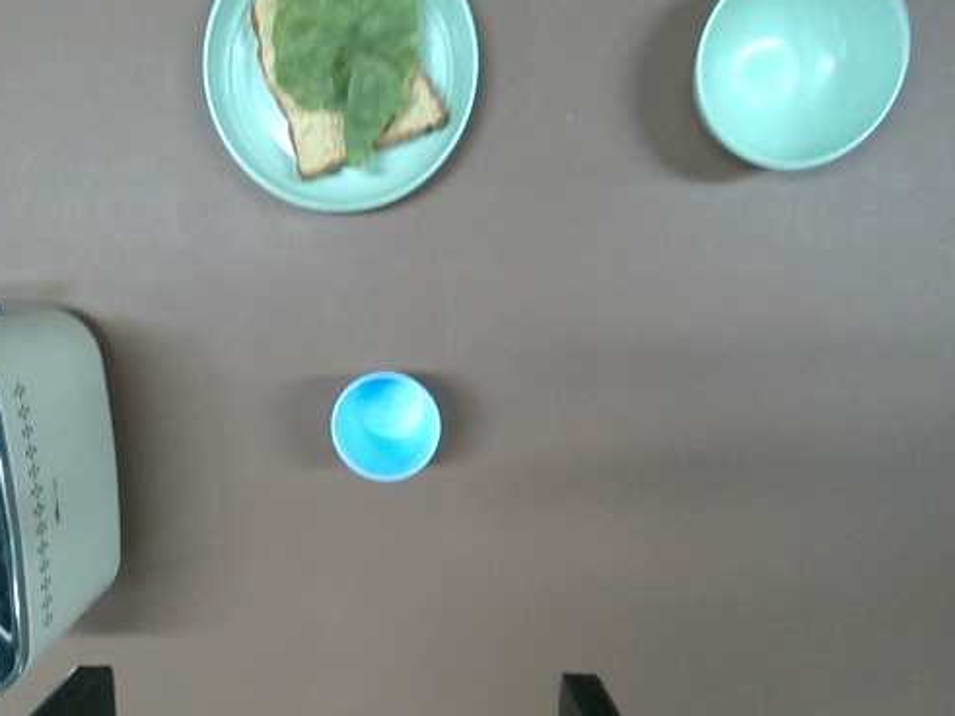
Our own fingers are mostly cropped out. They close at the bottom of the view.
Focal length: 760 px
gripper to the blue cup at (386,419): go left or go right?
right

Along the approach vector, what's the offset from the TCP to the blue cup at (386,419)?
17.5 inches

